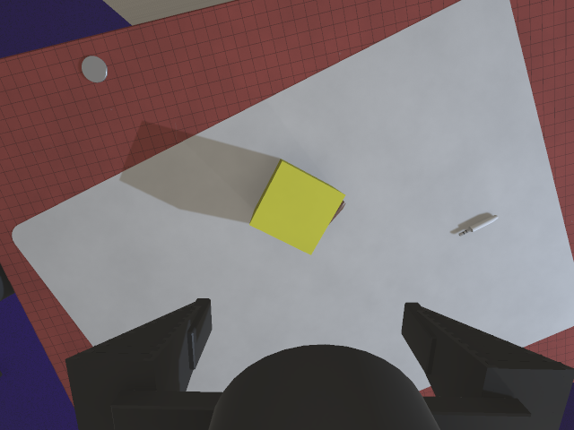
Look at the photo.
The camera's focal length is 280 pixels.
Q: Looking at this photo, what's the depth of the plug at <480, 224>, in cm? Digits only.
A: 32
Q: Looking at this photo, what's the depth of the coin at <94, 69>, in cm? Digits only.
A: 27
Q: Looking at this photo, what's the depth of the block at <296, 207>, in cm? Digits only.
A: 25
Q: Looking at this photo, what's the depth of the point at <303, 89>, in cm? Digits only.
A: 29
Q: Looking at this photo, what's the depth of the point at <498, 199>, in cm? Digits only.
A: 32
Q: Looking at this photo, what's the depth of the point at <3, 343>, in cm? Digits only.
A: 113
